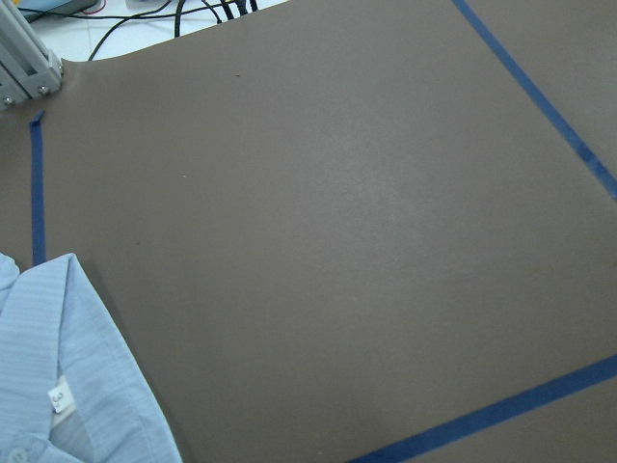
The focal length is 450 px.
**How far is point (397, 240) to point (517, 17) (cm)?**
approx. 24.7cm

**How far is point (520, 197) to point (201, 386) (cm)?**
approx. 24.3cm

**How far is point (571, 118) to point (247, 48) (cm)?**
approx. 28.0cm

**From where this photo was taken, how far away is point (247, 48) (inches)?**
approx. 16.3in

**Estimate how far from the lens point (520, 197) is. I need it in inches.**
approx. 12.1in

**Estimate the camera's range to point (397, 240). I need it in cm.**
approx. 30.3cm

